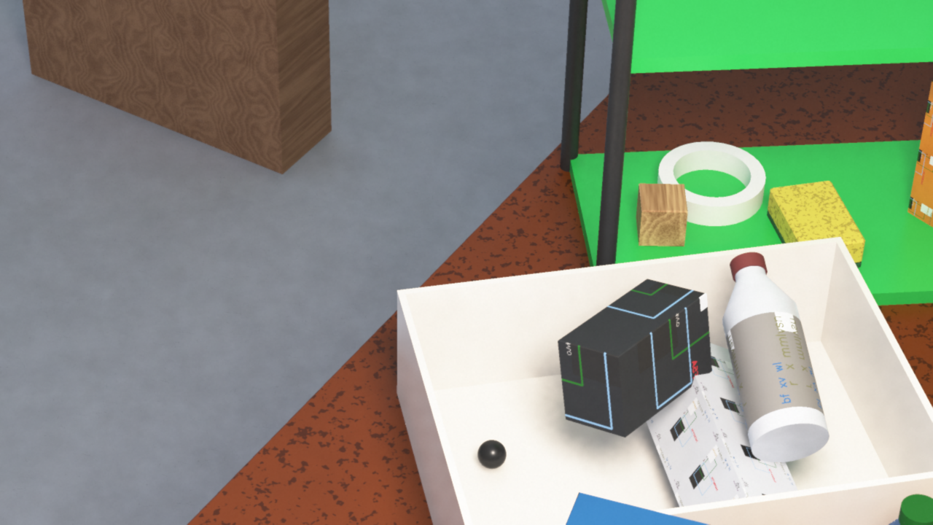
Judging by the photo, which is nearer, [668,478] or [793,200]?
[668,478]

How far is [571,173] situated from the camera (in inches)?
88.91

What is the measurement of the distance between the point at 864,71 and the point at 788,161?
0.690 ft

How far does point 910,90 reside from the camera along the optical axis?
7.841 feet

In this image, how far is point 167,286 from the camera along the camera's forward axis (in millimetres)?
3494

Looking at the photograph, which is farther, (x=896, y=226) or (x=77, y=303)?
(x=77, y=303)

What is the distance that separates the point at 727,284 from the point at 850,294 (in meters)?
0.11

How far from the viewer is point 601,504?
1.63 m

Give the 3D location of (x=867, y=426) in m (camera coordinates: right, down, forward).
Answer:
(0.351, 0.143, 1.975)

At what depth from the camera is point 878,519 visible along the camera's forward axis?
179.3 cm

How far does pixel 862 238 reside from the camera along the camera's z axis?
211.8cm

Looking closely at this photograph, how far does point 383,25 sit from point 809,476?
225.4 centimetres

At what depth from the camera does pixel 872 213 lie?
2202mm

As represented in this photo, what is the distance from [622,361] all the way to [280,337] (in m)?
1.65

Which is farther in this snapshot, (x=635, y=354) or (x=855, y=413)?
(x=855, y=413)

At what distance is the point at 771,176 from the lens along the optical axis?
224.4cm

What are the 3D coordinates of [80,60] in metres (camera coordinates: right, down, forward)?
(-0.654, -0.341, 3.827)

